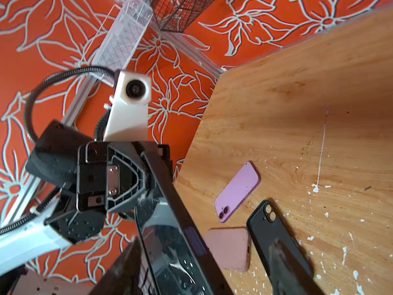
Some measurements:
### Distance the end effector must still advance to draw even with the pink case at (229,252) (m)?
0.239 meters.

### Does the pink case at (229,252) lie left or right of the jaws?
Right.

